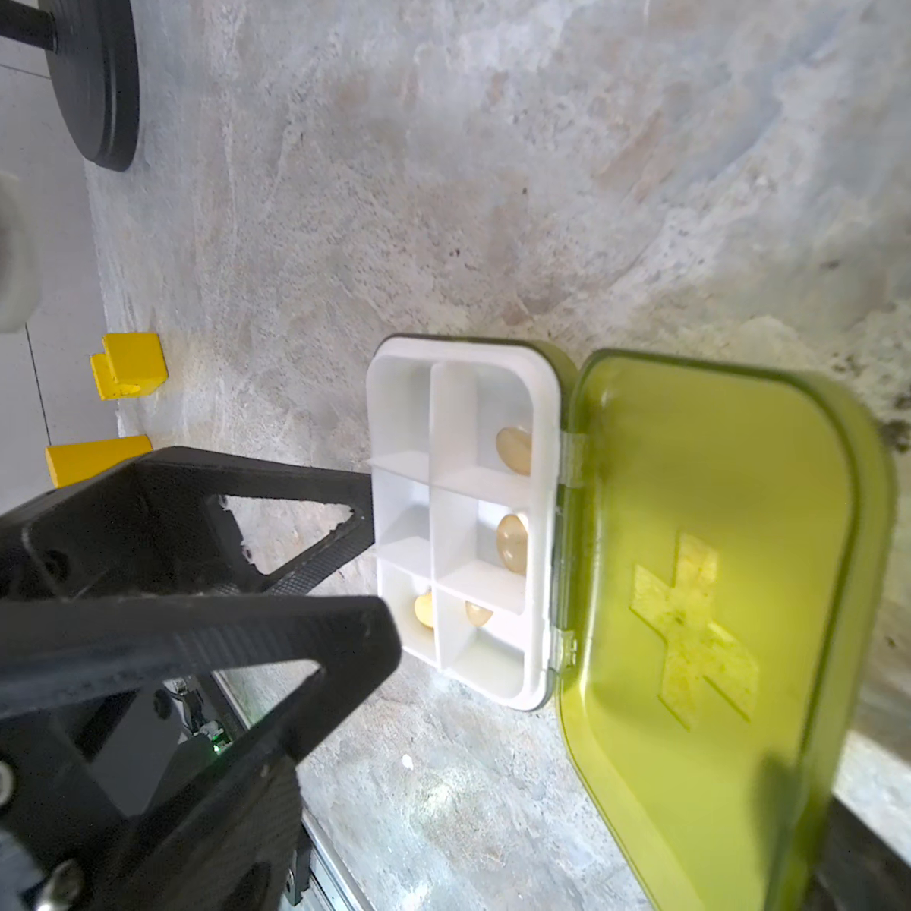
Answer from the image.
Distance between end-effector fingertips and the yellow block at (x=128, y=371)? The yellow block at (x=128, y=371) is 36.8 centimeters away.
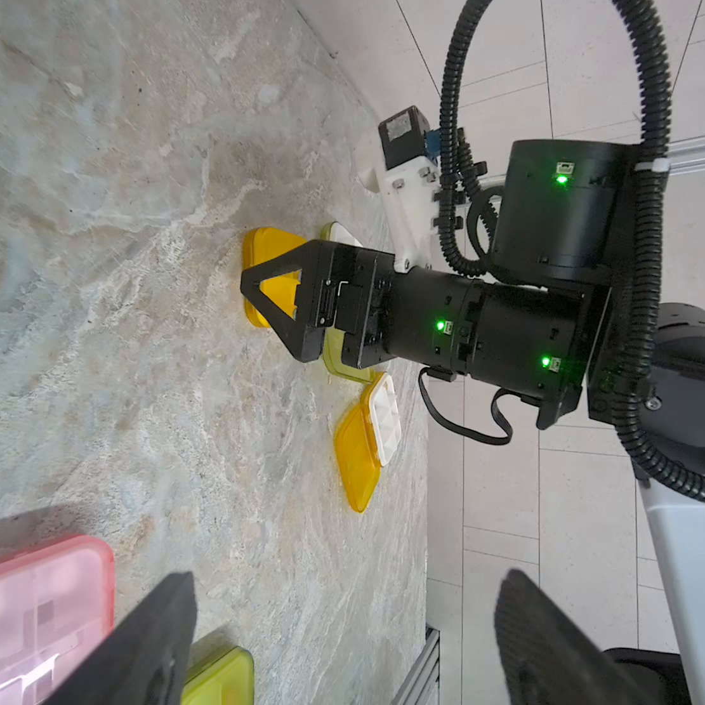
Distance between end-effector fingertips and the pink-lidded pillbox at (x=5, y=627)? The pink-lidded pillbox at (x=5, y=627) is 16.8 centimeters away.
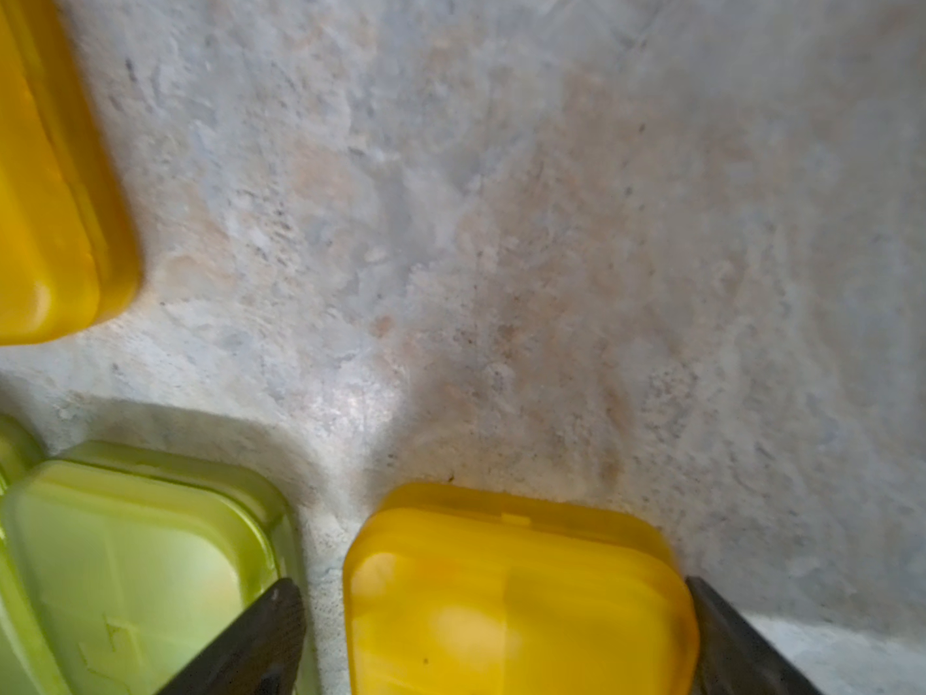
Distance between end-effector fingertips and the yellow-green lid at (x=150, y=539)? The yellow-green lid at (x=150, y=539) is 7.7 centimeters away.
